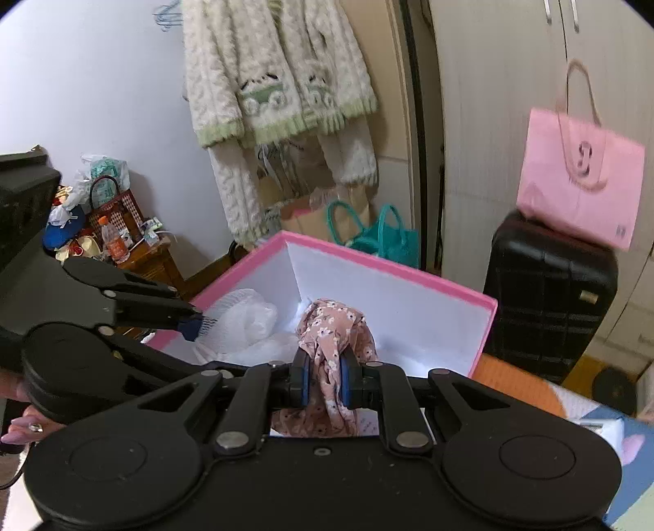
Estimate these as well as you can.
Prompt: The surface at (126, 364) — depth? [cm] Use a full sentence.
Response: Relative to the camera, the surface at (126, 364) sits at a depth of 10.3 centimeters.

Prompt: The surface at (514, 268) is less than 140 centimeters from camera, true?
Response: Yep.

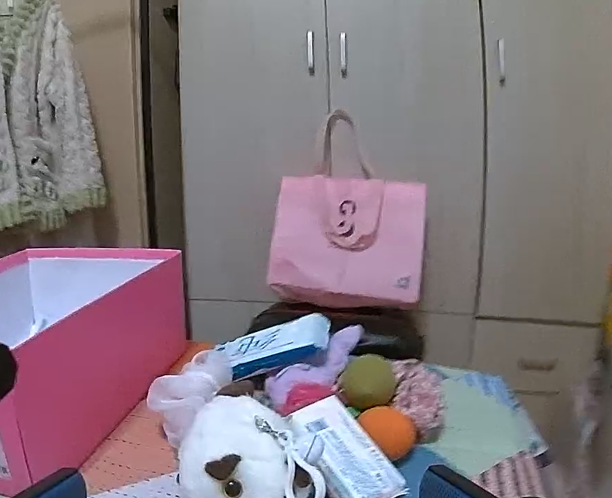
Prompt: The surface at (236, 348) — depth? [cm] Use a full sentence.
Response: Relative to the camera, the surface at (236, 348) sits at a depth of 47.9 centimeters.

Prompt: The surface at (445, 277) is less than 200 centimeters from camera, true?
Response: Yep.

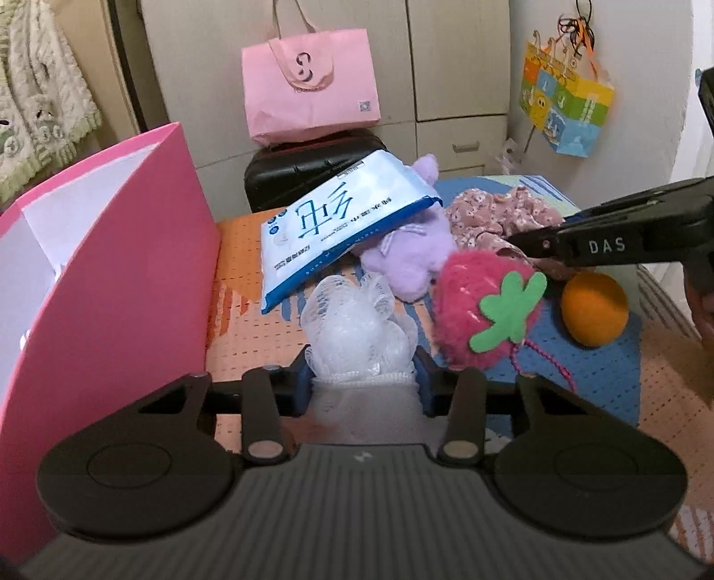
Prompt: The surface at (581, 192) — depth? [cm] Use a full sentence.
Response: Relative to the camera, the surface at (581, 192) sits at a depth of 72.5 centimeters.

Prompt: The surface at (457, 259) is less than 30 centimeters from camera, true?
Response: Yep.

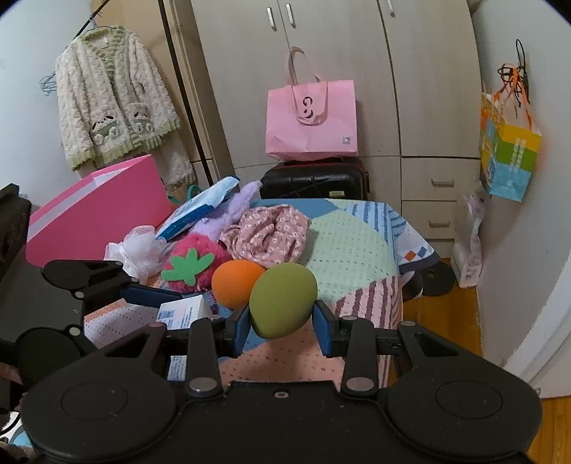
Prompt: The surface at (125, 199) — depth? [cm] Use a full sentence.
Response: Relative to the camera, the surface at (125, 199) sits at a depth of 33.3 centimeters.

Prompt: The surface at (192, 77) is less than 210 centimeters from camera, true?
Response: Yep.

